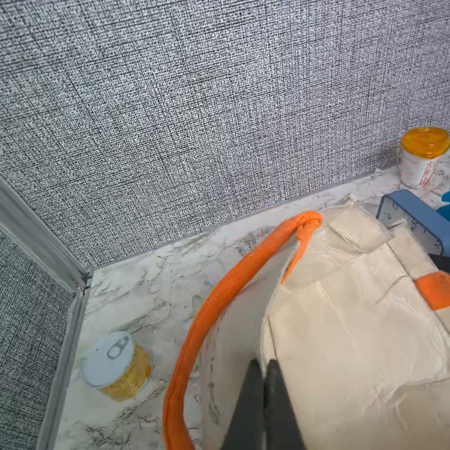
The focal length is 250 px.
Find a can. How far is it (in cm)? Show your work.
Location: (117, 364)
Opposite edges: (95, 347), (140, 389)
Size in pixels = √((140 − 95)² + (389 − 347)²) = 62 px
Physical size ≈ 9.0 cm
Depth = focal length × physical size / size in pixels = 250 × 9.0 / 62 = 36.3 cm
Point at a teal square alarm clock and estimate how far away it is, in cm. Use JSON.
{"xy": [439, 236], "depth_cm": 37.1}
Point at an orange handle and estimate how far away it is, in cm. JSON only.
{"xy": [302, 224], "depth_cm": 17.0}
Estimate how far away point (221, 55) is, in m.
0.45
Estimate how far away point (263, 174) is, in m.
0.62
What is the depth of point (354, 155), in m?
0.67
